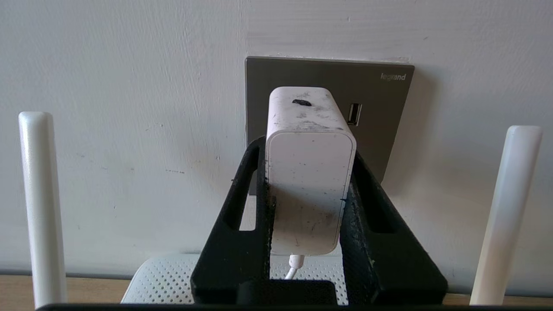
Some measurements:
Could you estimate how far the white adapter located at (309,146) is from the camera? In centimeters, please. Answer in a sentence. The white adapter located at (309,146) sits 9 cm from the camera.
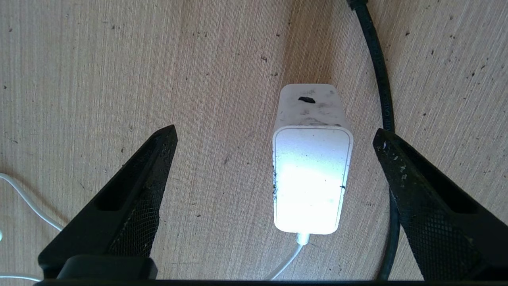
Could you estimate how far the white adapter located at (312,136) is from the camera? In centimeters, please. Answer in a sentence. The white adapter located at (312,136) sits 9 cm from the camera.
